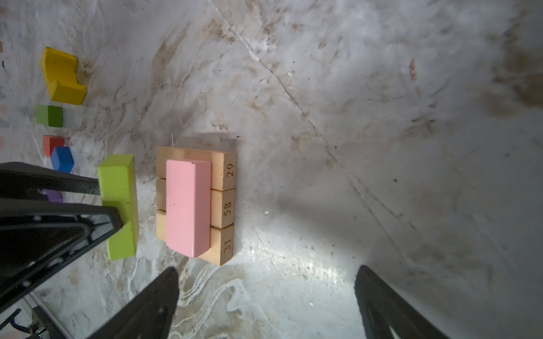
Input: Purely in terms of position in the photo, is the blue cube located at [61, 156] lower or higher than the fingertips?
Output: higher
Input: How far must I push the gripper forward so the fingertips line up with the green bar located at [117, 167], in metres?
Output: 0.040
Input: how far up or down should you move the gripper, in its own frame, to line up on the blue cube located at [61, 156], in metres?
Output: 0.023 down
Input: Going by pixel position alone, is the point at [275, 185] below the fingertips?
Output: no
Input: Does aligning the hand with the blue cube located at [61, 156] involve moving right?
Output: no
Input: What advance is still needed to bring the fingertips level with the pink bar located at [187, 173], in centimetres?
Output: 4.7
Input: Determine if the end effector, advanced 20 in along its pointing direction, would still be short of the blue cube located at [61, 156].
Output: no
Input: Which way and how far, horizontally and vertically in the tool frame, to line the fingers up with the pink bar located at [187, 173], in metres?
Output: 0.050 left; 0.029 up
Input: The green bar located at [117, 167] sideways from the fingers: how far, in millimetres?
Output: 87 left
